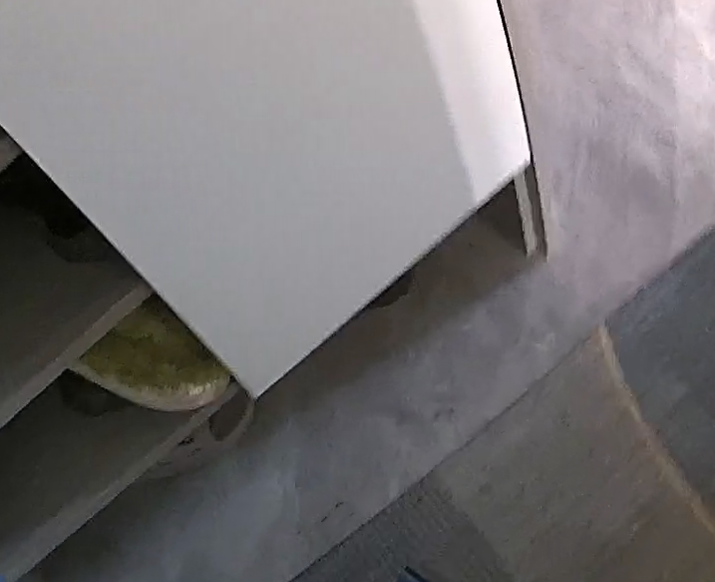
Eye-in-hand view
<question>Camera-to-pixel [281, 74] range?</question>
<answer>Looks like 48.7 centimeters.</answer>
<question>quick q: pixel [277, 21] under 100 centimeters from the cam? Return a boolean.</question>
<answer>true</answer>
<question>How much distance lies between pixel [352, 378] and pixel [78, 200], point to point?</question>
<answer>They're about 50.6 centimeters apart.</answer>
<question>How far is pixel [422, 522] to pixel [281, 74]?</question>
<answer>Roughly 49.0 centimeters.</answer>
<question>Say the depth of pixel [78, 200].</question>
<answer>43.8 centimeters.</answer>
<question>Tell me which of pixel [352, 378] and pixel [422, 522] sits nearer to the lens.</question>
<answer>pixel [422, 522]</answer>
